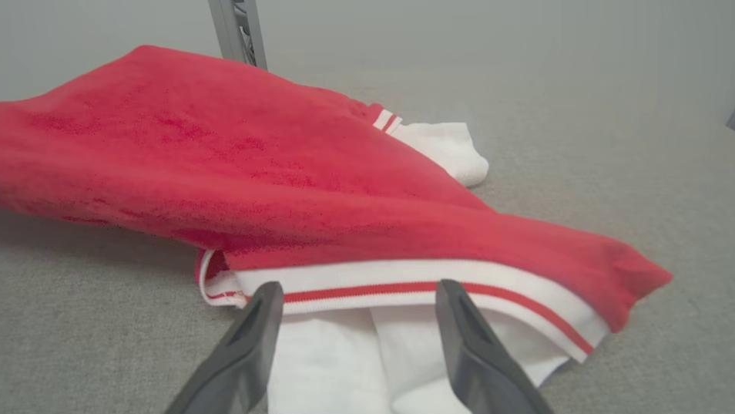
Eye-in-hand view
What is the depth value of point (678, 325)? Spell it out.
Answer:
sixteen centimetres
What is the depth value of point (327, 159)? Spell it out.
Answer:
nineteen centimetres
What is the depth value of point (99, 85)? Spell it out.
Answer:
twenty-two centimetres
